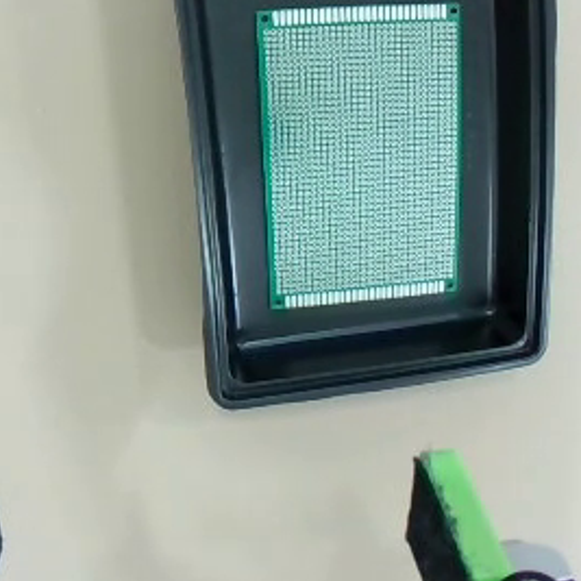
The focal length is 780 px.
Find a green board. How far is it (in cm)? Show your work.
Position in the image: (360, 81)
Opposite edges: (358, 8), (370, 299)
Size in pixels = √((370 − 358)² + (299 − 8)²) = 291 px
Real size ≈ 11.8 cm
Distance = focal length × real size / size in pixels = 780 × 11.8 / 291 = 31.6 cm
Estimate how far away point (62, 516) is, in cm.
34.8
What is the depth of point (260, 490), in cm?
34.8
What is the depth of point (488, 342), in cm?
30.3
